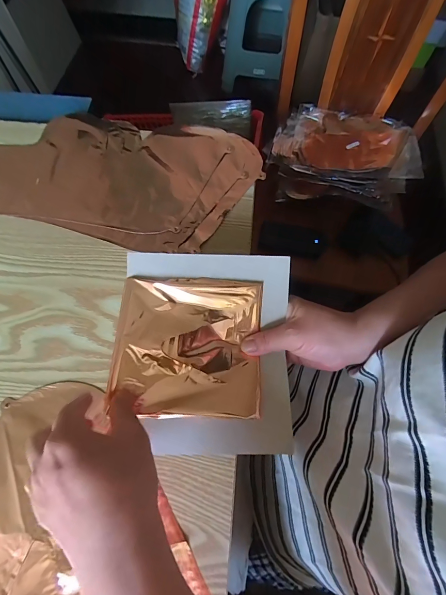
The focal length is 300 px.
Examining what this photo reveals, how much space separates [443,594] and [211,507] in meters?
0.18

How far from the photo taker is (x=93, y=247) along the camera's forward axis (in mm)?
379

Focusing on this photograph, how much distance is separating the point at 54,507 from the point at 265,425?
7.07 inches

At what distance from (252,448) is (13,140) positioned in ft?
1.78

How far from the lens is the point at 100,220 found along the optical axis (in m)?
0.40

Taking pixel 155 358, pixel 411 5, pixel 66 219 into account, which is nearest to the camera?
pixel 155 358

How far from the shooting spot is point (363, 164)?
71.8 cm

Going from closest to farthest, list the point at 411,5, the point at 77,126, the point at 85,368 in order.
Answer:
the point at 85,368 → the point at 77,126 → the point at 411,5

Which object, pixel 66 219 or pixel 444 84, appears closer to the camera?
pixel 66 219

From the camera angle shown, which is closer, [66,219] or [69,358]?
[69,358]

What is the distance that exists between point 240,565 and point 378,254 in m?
0.69

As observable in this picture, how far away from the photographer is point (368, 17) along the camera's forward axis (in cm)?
73.9

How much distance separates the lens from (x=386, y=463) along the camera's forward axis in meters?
0.21

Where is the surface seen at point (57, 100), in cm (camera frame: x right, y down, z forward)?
(-28.5, -33.7, 50.9)

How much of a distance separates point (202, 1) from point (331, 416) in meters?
2.20

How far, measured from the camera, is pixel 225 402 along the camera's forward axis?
0.29 m

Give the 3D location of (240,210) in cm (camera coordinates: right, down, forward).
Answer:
(2.4, -11.7, 39.8)

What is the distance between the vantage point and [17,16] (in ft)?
4.95

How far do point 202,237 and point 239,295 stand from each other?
0.386 ft

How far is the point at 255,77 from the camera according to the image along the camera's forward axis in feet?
5.40

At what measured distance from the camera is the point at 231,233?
1.259 feet

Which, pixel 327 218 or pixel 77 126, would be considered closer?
pixel 77 126

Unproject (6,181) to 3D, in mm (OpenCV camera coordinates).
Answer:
(-314, -169, 430)
